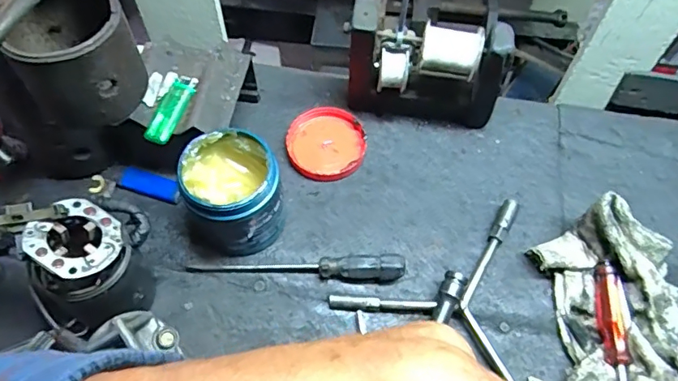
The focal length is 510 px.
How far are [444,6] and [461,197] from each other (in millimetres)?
456

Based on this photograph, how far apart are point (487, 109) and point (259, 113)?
269 millimetres

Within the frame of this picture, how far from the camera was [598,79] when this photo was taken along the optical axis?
0.783 metres

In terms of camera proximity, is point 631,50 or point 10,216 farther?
point 631,50

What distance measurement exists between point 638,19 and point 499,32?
324mm

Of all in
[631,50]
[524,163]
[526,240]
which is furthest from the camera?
[631,50]

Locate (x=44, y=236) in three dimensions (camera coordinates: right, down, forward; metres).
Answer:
(-0.234, 0.036, 0.406)

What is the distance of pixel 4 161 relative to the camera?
57.1 centimetres

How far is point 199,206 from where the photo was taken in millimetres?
452

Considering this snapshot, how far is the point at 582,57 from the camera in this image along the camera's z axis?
756mm

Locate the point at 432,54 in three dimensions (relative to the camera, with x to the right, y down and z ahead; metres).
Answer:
(0.094, -0.136, 0.514)

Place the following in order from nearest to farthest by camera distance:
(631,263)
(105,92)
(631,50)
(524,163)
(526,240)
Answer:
(105,92), (631,263), (526,240), (524,163), (631,50)

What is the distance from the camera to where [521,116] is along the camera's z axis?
24.49 inches

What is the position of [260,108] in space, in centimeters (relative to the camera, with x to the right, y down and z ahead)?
(-9.6, -10.1, 63.0)

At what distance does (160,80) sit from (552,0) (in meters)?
0.780

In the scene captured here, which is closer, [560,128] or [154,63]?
[154,63]

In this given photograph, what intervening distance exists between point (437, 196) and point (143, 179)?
327 mm

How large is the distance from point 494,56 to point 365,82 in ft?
0.479

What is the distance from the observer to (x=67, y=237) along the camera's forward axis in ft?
1.371

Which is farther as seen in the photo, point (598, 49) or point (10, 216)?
point (598, 49)

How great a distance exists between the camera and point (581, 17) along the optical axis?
1.017 metres

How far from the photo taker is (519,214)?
558 mm

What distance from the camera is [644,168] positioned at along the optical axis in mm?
610
